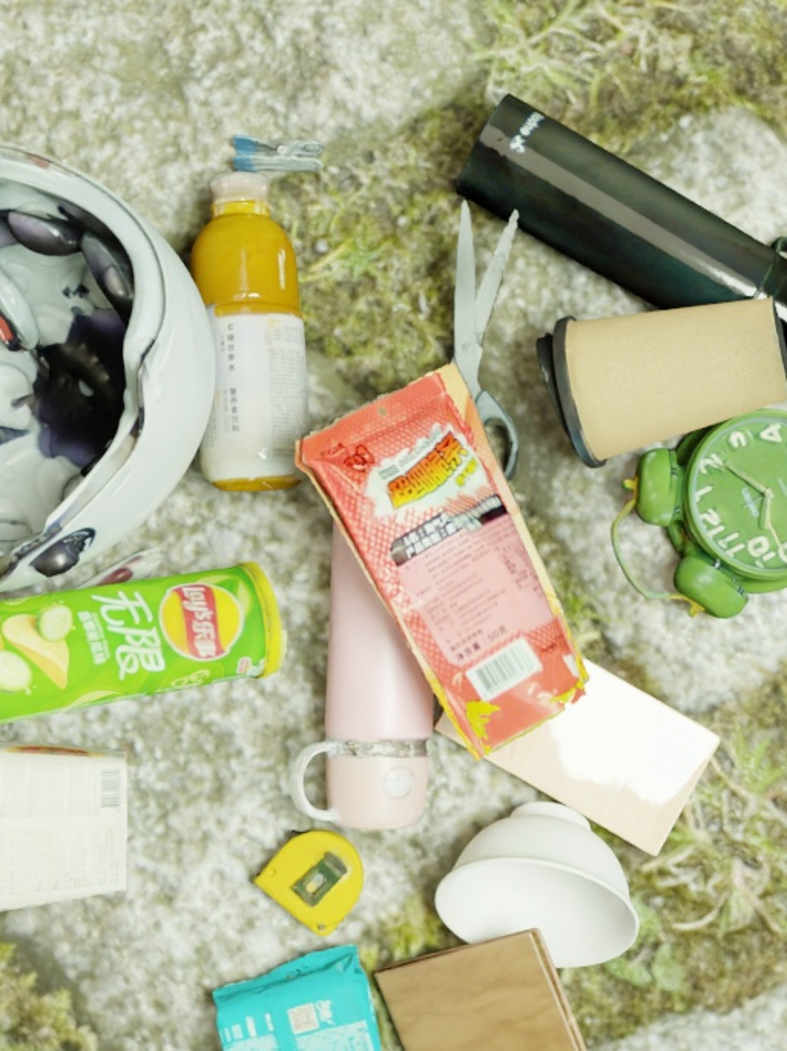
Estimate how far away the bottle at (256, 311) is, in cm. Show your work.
Endpoints: (240, 171), (256, 490)
Actual span ≈ 19.3 cm
Span in the image = √((256 - 240)² + (490 - 171)²) = 319 px
Focal length ≈ 1410 px
Depth = focal length × actual span / span in the image = 1410 × 19.3 / 319 = 85.3 cm
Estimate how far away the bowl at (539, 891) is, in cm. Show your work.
Endpoints: (435, 907), (635, 908)
Actual span ≈ 11.8 cm
Span in the image = √((635 - 435)² + (908 - 907)²) = 200 px
Depth = focal length × actual span / span in the image = 1410 × 11.8 / 200 = 83.2 cm
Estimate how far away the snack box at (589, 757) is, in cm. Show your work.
Endpoints: (491, 752), (661, 849)
Actual span ≈ 12.0 cm
Span in the image = √((661 - 491)² + (849 - 752)²) = 196 px
Depth = focal length × actual span / span in the image = 1410 × 12.0 / 196 = 86.3 cm
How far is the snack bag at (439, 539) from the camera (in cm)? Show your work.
Endpoints: (372, 401), (550, 720)
Actual span ≈ 20.8 cm
Span in the image = √((550 - 372)² + (720 - 401)²) = 365 px
Depth = focal length × actual span / span in the image = 1410 × 20.8 / 365 = 80.4 cm
